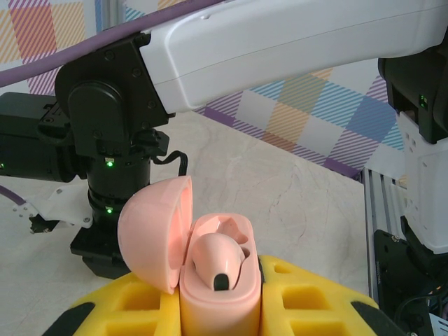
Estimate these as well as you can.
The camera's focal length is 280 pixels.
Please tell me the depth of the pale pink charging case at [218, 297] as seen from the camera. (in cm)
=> It's 5.9 cm away.
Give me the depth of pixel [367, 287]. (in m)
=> Its depth is about 0.419 m.
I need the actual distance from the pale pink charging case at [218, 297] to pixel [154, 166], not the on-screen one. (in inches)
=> Approximately 18.5 in.
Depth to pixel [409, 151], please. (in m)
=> Estimated at 0.262 m.
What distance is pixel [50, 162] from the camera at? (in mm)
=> I'd say 217 mm.
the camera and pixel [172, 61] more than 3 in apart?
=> Yes
